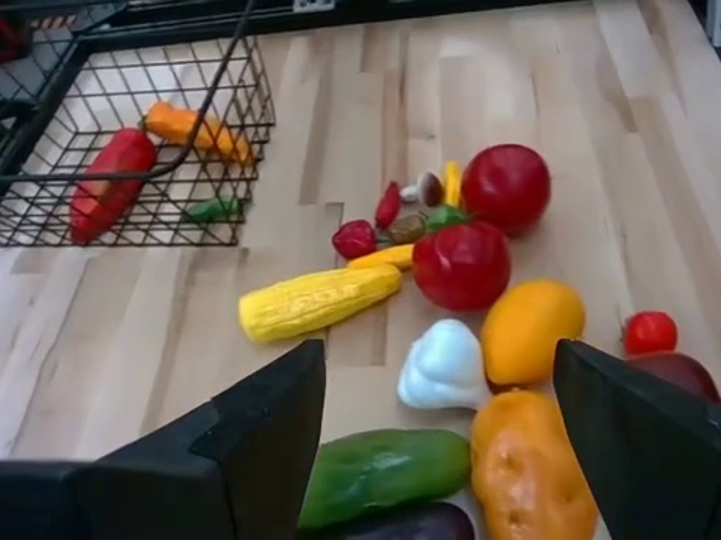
[request] Is the gripper pointing at the red pepper at (355, 237) tightly enough, meaning within 3 cm? (Y/N)
[reply] N.
[request] Is the gripper pointing at the yellow corn cob at (292, 308) tightly enough, meaning within 5 cm? (Y/N)
[reply] N.
[request] Is the gripper pointing at the yellow vegetable at (535, 317) tightly enough, meaning within 5 cm? (Y/N)
[reply] N.
[request] What move in the plane perpendicular to the gripper's axis makes the tool tip face the green cucumber at (385, 467) head-on?
[reply] Left by 1.8 cm and down by 14.2 cm.
[request] The red pepper at (355, 237): still ahead of the fingertips after they advance 50 cm in the direction they face? (Y/N)
[reply] N.
[request] In the direction the fingers point, how far is the green cucumber at (385, 467) ahead of the jaws?
[reply] Approximately 12.5 cm.
[request] what's the forward distance to the yellow corn cob at (292, 308) from the fingertips along the gripper's axis
[reply] Approximately 21.6 cm.
[request] What advance is still needed to bring the fingertips level with the yellow vegetable at (535, 317)?
[reply] Approximately 17.3 cm.
